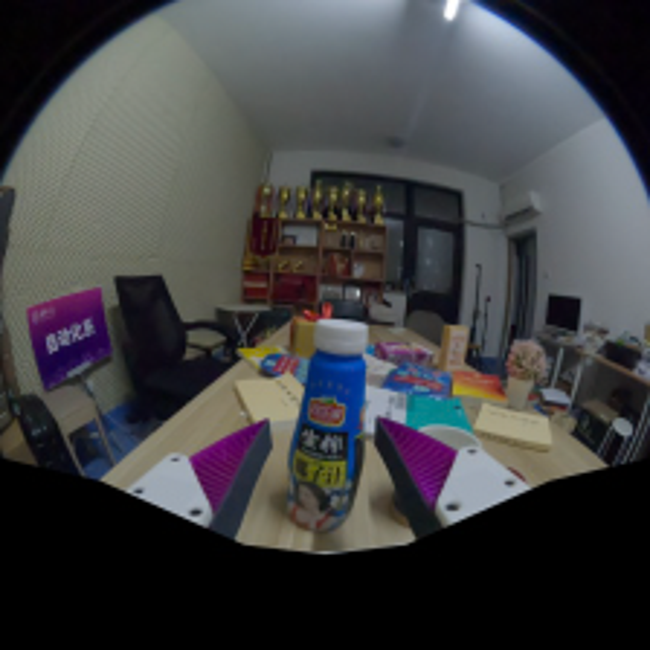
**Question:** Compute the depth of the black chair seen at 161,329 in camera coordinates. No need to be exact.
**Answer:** 1264 millimeters

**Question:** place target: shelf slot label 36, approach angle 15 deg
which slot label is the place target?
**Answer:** The place target is shelf slot label 36.

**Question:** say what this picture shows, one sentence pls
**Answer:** A wide-angle gripper camera view of a blue bottle with a white cap between two purple-padded fingers, over a cluttered wooden table in an office.

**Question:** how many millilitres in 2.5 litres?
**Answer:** 2.5 litres is 2500 millilitres.

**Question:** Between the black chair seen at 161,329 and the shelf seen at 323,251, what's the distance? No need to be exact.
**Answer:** 2285 millimeters

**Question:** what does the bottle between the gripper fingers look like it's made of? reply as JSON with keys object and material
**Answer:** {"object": "bottle", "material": "plastic"}

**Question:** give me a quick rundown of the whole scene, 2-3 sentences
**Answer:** It's an office-type room with a long light-wood table covered in books, colourful packages and a flower pot. A shelf unit at the back has a row of gold trophies on top, with a black chair and a purple sign on the left. On the right there's another desk with a monitor, and an air conditioner on the wall.

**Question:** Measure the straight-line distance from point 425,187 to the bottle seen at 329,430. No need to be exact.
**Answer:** 3949 millimeters

